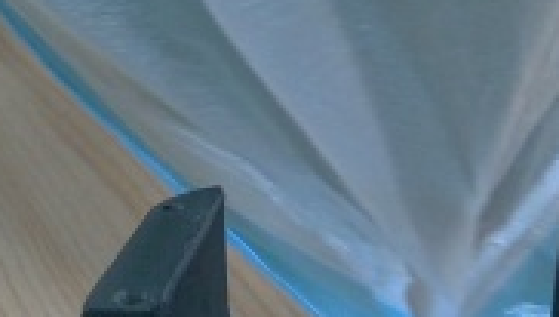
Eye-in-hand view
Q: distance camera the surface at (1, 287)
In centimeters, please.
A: 21.1 centimeters
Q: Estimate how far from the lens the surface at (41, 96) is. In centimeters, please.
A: 29.6 centimeters
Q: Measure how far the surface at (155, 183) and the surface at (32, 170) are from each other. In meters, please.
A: 0.053 meters
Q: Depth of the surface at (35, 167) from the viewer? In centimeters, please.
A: 25.7 centimeters
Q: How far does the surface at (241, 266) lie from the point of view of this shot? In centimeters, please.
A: 19.9 centimeters
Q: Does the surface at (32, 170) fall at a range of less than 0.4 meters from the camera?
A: Yes
